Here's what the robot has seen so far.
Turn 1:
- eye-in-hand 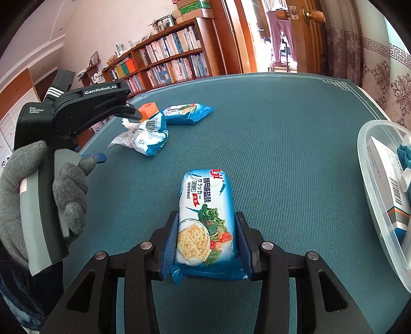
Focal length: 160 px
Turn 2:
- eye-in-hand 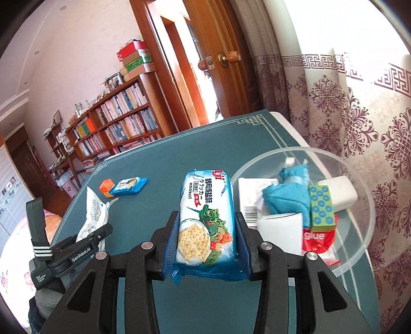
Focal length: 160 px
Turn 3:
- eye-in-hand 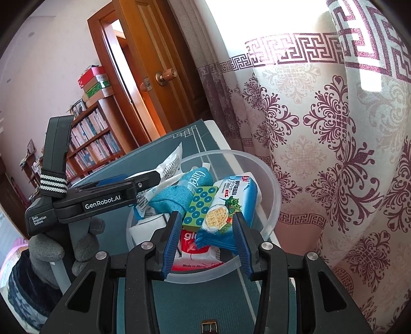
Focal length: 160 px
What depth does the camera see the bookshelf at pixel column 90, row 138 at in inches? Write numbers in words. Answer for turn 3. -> forty-nine inches
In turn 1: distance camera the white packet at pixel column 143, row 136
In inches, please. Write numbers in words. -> eight inches
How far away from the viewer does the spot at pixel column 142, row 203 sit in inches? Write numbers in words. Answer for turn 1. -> seven inches
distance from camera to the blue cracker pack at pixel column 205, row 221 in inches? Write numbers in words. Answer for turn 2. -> four inches
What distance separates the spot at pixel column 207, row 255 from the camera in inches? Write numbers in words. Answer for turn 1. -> four inches
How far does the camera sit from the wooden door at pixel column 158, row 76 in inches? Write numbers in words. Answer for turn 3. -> twenty-two inches
